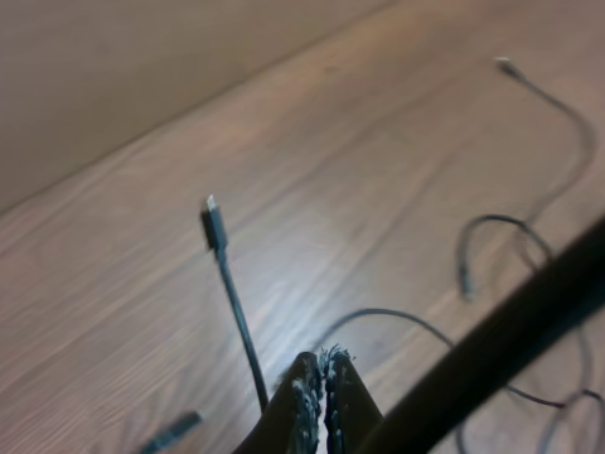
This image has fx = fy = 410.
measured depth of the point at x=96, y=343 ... 39.9 cm.
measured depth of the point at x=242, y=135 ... 51.9 cm.
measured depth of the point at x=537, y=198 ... 51.3 cm.
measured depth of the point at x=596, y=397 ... 40.9 cm.
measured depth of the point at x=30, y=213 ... 45.2 cm.
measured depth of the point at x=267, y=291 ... 43.3 cm.
